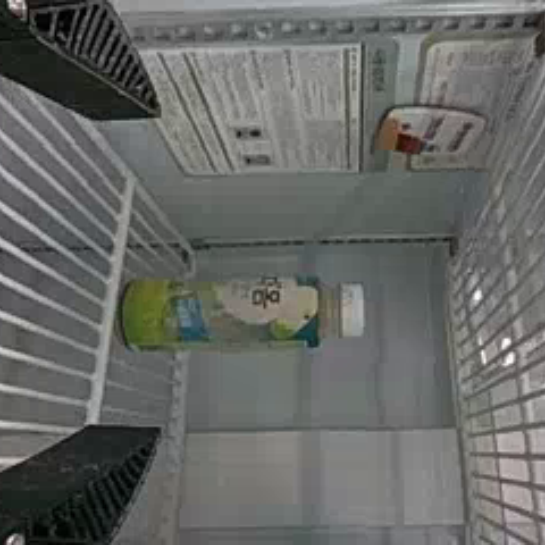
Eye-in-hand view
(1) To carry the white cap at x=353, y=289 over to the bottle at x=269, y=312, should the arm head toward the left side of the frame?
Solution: yes
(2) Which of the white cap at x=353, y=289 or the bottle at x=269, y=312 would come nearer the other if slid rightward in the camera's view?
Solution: the bottle
